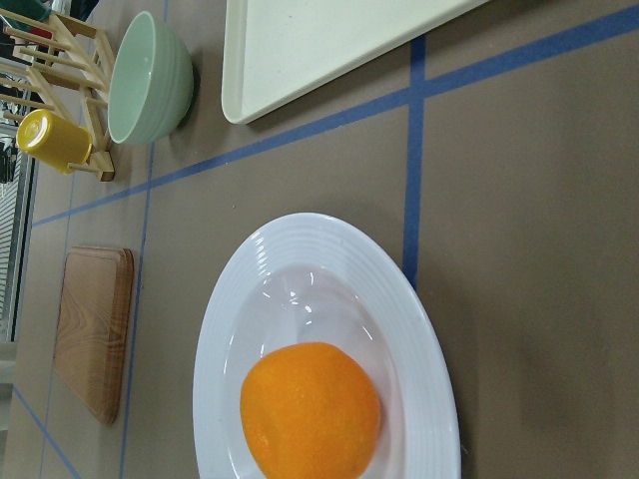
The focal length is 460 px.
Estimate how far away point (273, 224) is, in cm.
28.3
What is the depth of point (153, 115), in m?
0.442
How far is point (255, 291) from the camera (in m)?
0.306
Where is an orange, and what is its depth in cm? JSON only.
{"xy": [310, 401], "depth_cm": 21.6}
